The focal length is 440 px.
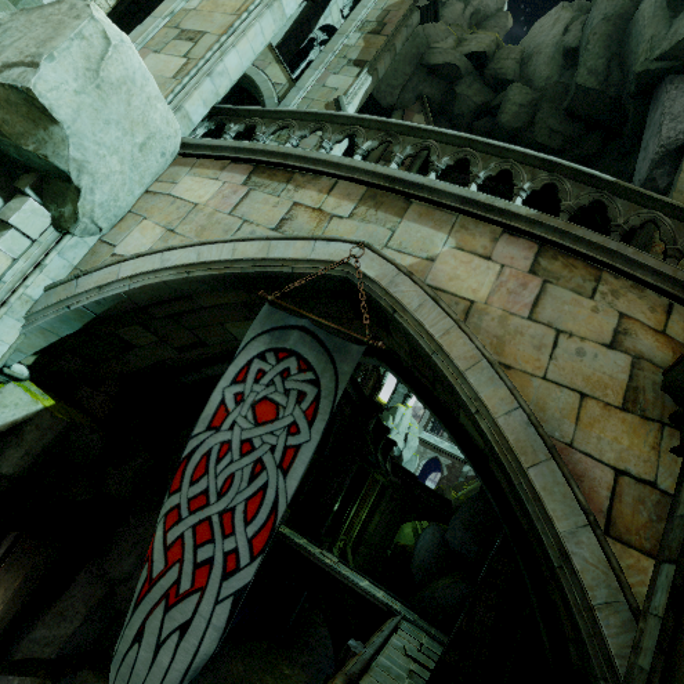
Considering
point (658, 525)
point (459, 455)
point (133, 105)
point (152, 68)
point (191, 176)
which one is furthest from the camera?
point (459, 455)

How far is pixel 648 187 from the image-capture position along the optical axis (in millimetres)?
12348

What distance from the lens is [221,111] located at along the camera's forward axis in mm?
8701

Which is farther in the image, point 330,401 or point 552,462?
point 330,401

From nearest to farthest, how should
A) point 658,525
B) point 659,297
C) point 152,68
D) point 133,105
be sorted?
point 658,525, point 659,297, point 133,105, point 152,68

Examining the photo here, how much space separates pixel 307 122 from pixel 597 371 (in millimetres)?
6488

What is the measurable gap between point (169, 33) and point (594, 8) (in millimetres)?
16676

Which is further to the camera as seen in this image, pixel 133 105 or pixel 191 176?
pixel 191 176

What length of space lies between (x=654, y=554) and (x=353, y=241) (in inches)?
192

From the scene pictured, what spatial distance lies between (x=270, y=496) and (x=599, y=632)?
3509mm

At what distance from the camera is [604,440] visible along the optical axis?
465cm

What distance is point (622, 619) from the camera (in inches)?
156

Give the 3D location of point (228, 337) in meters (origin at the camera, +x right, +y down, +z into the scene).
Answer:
(-2.32, -0.12, 9.19)

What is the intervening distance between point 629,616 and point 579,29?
23.8 m

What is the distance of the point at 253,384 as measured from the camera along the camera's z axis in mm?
5775

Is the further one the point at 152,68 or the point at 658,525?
the point at 152,68

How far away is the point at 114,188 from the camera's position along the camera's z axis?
23.7ft

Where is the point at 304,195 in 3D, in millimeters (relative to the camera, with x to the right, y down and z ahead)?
(-596, -2390, 7043)

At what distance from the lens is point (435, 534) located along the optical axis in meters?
20.9

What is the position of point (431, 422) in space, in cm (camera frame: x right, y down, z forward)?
(1133, 984, 5577)

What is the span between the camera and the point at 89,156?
6.59 meters

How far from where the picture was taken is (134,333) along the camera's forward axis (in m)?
8.45

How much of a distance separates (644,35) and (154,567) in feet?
61.7
